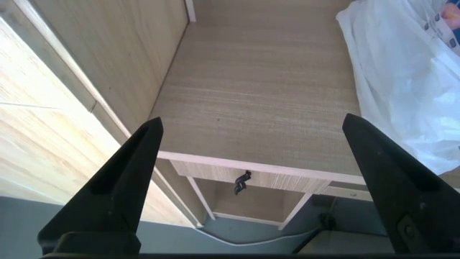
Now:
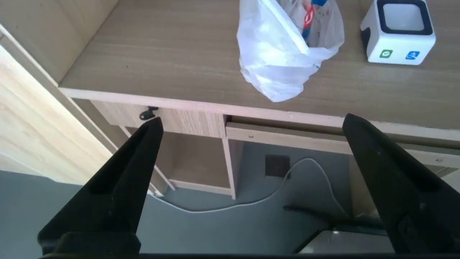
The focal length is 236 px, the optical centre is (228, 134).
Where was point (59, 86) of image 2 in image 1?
hidden
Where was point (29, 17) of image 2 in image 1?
[119, 73]
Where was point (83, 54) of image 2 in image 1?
[159, 101]
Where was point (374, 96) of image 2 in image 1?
out of view
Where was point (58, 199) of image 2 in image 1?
hidden
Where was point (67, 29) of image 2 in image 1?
[147, 76]
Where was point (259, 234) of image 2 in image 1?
out of view
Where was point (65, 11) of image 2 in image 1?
[146, 55]
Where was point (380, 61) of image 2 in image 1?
out of view
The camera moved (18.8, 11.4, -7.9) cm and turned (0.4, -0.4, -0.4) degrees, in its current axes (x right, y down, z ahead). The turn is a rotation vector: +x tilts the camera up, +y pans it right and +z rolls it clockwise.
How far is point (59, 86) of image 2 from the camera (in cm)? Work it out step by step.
Same point in image 1: hidden, so can't triangulate
Depth by eye ≈ 44.7 cm
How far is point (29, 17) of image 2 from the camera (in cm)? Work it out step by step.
Same point in image 1: (119, 73)
Lens distortion: small
Corrected for the turn = (119, 73) rotated by (-0.4, 0.4, 0.4) degrees = (122, 74)
Parallax in x = 122 − 29 = 93 px
Pixels from centre = 122 − 228 = -106 px
Depth = (focal length × move right − pixels from centre × move ahead) / parallax = (236 × 18.8 − (-106) × (-7.9)) / 93 = (4436.8 − 837.4) / 93 = 3599.4 / 93 = 38.7 cm
